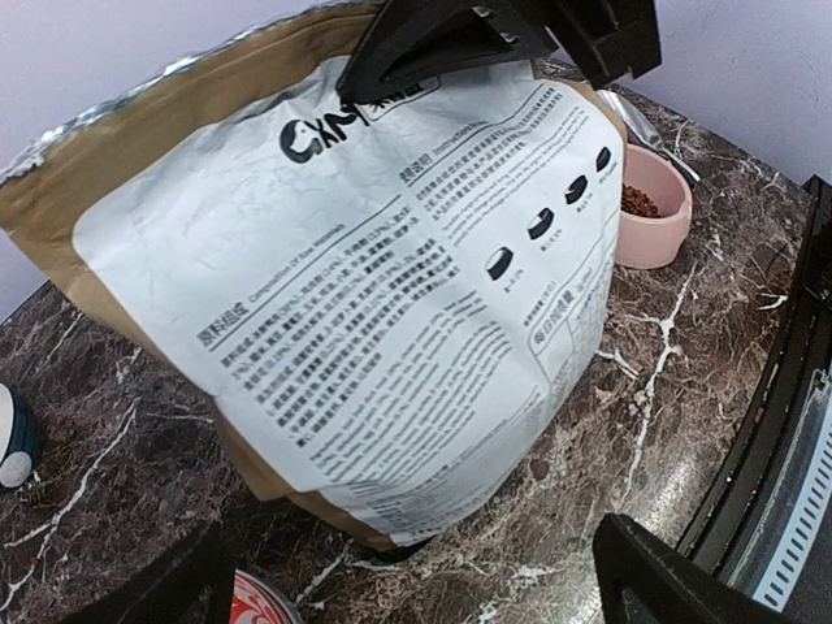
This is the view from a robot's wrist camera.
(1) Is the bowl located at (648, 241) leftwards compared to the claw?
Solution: No
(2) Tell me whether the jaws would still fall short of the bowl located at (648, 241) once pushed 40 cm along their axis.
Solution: No
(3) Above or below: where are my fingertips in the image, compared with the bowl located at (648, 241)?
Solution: Below
